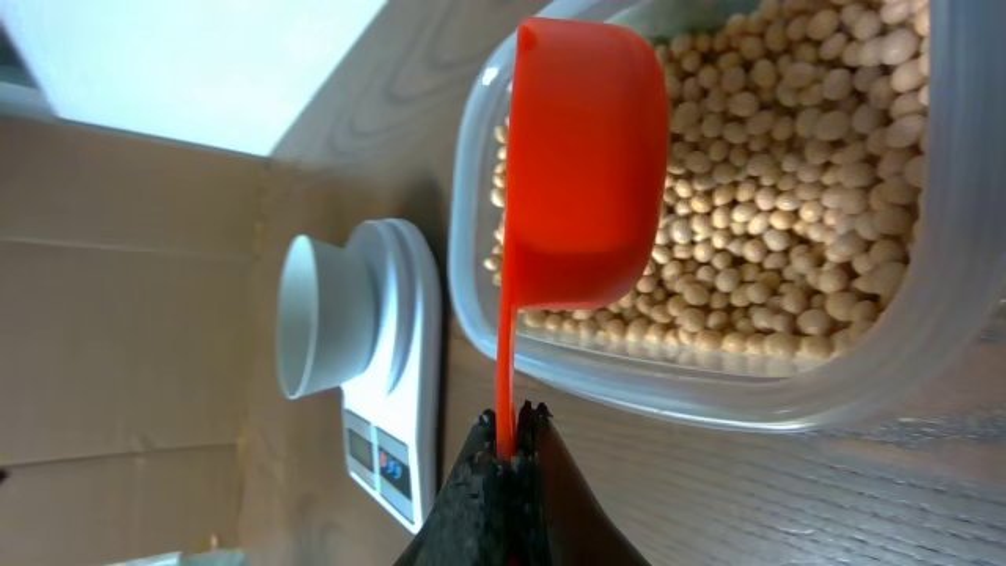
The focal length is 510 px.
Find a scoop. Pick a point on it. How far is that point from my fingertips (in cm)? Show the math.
Where the fingertips would meet: at (496, 467), depth ≈ 9.5 cm
Scoop: at (588, 102), depth ≈ 9.4 cm
Ahead = object depth − fingertip depth = 9.4 − 9.5 = -0.1 cm
Right of the fingertips ≈ 1.7 cm
Down from the fingertips ≈ -6.8 cm
Total distance = √(ahead² + right² + down²) = √((-0.1)² + 1.7² + (-6.8)²) = 7.0 cm
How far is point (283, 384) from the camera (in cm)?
38.8
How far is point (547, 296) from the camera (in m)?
0.102
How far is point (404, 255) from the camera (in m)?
0.355
